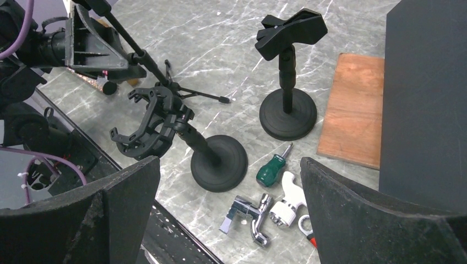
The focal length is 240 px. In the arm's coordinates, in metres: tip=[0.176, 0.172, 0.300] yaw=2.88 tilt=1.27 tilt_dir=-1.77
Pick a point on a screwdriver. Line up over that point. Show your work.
Screwdriver: pixel (268, 172)
Where the gripper would land: (268, 203)
Gap right in the picture ≈ 0.003 m
Gap up in the picture ≈ 0.050 m
Picture right, in the arm's axes = (cos(yaw), sin(yaw)) = (cos(2.88), sin(2.88)) = (-0.966, 0.259)
Picture up, in the arm's axes = (-sin(yaw), cos(yaw)) = (-0.259, -0.966)
Move = gap right × picture right + gap up × picture up = 0.003 × (-0.966, 0.259) + 0.050 × (-0.259, -0.966) = (-0.016, -0.048) m
Goal = tip + move = (0.176, 0.172) + (-0.016, -0.048) = (0.160, 0.124) m
Length of the move = √((-0.016)² + (-0.048)²) = 0.051 m
Lined up to begin with (within 0.02 m)? 0.051 ≥ 0.02, so no
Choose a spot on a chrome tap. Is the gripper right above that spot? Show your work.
Chrome tap: pixel (242, 207)
Where the gripper would land: (268, 203)
Gap right in the picture ≈ -0.043 m
Gap up in the picture ≈ -0.006 m
Picture right, in the arm's axes = (cos(yaw), sin(yaw)) = (cos(2.88), sin(2.88)) = (-0.966, 0.259)
Picture up, in the arm's axes = (-sin(yaw), cos(yaw)) = (-0.259, -0.966)
Move = gap right × picture right + gap up × picture up = -0.043 × (-0.966, 0.259) + (-0.006) × (-0.259, -0.966) = (0.043, -0.005) m
Goal = tip + move = (0.176, 0.172) + (0.043, -0.005) = (0.219, 0.167) m
Length of the move = √(0.043² + (-0.005)²) = 0.043 m
Lined up (within 0.02 m)? 0.043 ≥ 0.02, so no
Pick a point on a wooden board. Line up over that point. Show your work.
Wooden board: pixel (351, 134)
Where the gripper would land: (268, 203)
Gap right in the picture ≈ 0.150 m
Gap up in the picture ≈ 0.115 m
Picture right, in the arm's axes = (cos(yaw), sin(yaw)) = (cos(2.88), sin(2.88)) = (-0.966, 0.259)
Picture up, in the arm's axes = (-sin(yaw), cos(yaw)) = (-0.259, -0.966)
Move = gap right × picture right + gap up × picture up = 0.150 × (-0.966, 0.259) + 0.115 × (-0.259, -0.966) = (-0.175, -0.072) m
Goal = tip + move = (0.176, 0.172) + (-0.175, -0.072) = (0.001, 0.100) m
Length of the move = √((-0.175)² + (-0.072)²) = 0.189 m
Lined up to begin with (within 0.02 m)? 0.189 ≥ 0.02, so no
